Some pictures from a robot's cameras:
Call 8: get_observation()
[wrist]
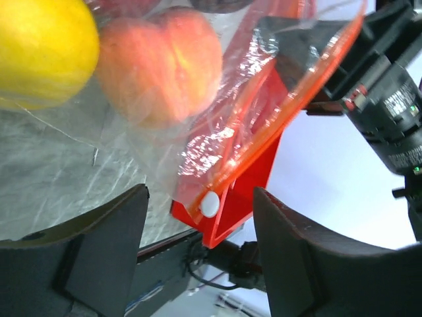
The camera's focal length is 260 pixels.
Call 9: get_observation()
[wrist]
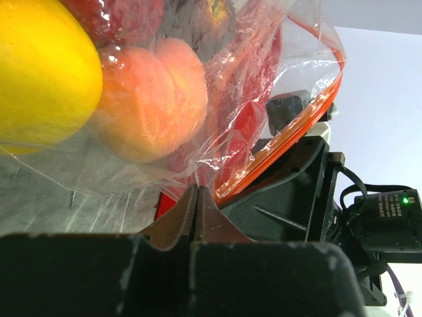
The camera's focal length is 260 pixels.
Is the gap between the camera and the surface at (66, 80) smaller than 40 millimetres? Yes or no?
no
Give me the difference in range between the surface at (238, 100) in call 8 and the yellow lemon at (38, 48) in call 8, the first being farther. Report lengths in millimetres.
71
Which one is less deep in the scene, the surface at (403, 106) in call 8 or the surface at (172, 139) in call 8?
surface at (172, 139) in call 8
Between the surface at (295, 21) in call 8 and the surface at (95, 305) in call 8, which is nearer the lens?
surface at (95, 305) in call 8
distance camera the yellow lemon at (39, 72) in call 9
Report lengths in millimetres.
79
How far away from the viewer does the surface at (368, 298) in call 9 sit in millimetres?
283
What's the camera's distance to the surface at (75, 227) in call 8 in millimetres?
84
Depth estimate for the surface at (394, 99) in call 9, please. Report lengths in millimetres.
724
